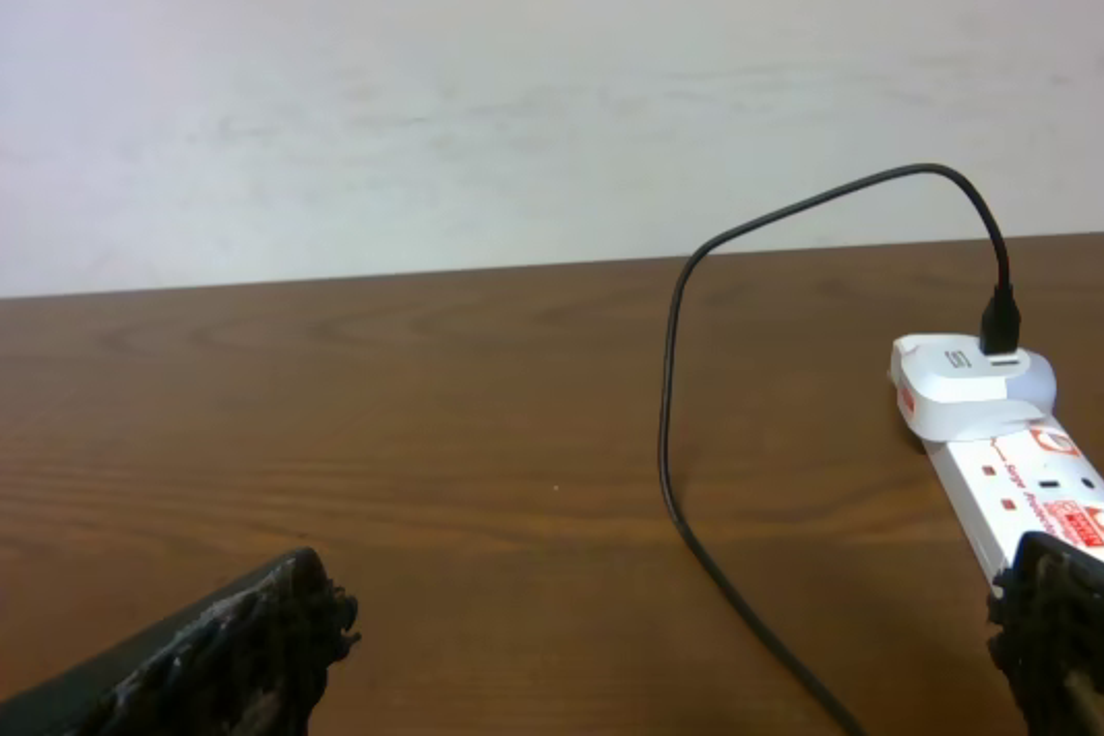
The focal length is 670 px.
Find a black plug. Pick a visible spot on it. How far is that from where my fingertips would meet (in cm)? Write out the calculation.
Where the fingertips would meet: at (651, 606), depth ≈ 9.5 cm
Black plug: at (1001, 319), depth ≈ 32.4 cm
Ahead = object depth - fingertip depth = 32.4 - 9.5 = 22.9 cm
Right of the fingertips ≈ 16.9 cm
Down from the fingertips ≈ -5.5 cm
Total distance = sqrt(ahead^2 + right^2 + down^2) = sqrt(22.9^2 + 16.9^2 + (-5.5)^2) = 29.0 cm
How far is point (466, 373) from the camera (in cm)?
47.0
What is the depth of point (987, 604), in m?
0.270
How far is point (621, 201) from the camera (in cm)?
58.7
